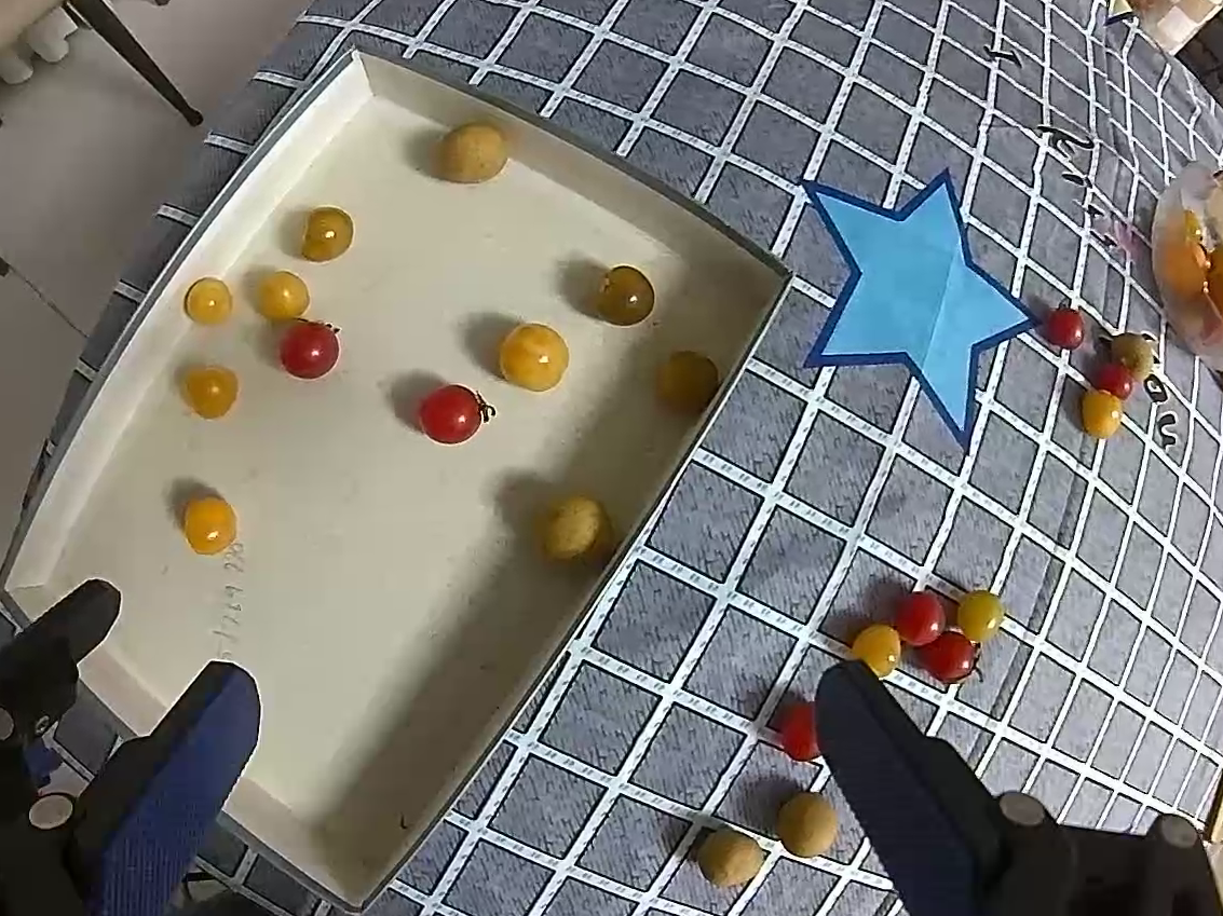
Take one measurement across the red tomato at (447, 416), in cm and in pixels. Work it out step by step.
True span ~ 2.3 cm
Opposite edges: (428, 436), (474, 390)
Span in pixels = sqrt((474 - 428)**2 + (436 - 390)**2) = 65 px
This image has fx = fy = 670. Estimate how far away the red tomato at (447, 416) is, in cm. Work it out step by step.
Distance = focal length * true span / span in pixels = 670 * 2.3 / 65 = 23.7 cm
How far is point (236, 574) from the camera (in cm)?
24.7
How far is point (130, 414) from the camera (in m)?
0.25
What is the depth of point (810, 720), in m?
0.22
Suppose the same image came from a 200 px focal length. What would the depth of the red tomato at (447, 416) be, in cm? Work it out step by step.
Distance = focal length * true span / span in pixels = 200 * 2.3 / 65 = 7.1 cm
